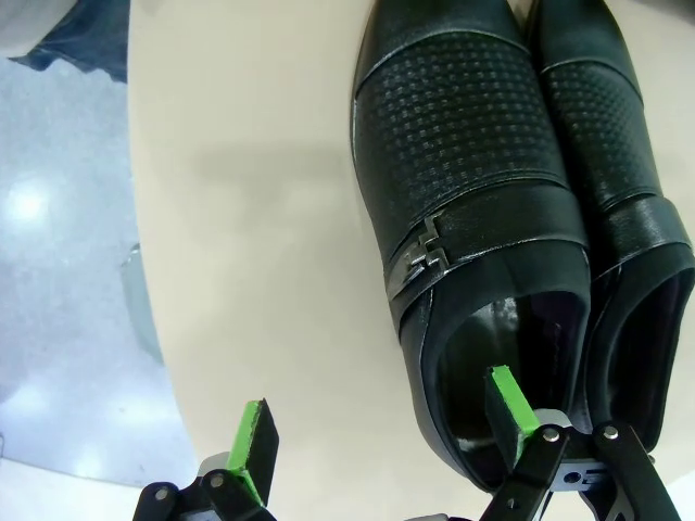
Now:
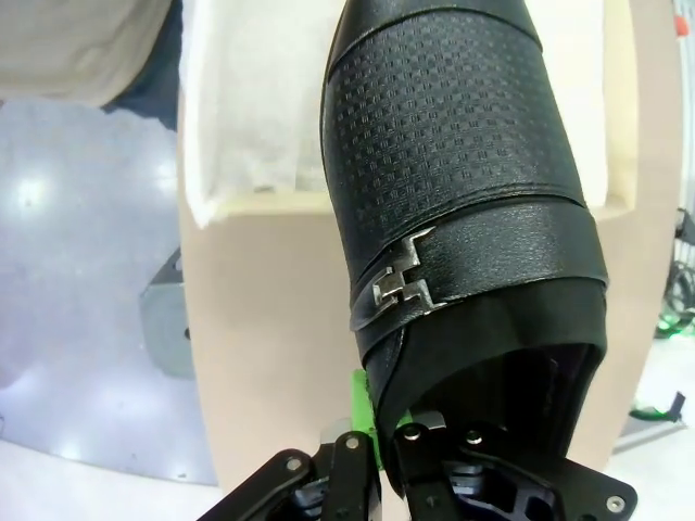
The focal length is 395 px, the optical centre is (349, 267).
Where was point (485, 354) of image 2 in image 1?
on the gripper
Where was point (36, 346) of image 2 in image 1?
[27, 352]
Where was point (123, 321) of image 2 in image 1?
[116, 314]
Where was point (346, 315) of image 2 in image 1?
hidden
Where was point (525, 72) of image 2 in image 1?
moved
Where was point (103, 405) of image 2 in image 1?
[104, 412]
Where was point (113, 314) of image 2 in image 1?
[105, 306]
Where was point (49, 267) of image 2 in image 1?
[34, 261]
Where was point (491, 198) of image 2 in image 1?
moved
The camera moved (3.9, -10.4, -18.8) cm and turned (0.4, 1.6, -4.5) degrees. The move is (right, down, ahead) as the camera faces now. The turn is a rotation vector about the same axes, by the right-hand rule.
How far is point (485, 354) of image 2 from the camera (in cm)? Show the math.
Match in image 1: it moves with the camera, so can't triangulate
Depth by eye ≈ 9.6 cm
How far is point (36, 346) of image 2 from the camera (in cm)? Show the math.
Match in image 1: (27, 352)
Lens distortion: too large to triangulate
Depth by eye ≈ 132.9 cm
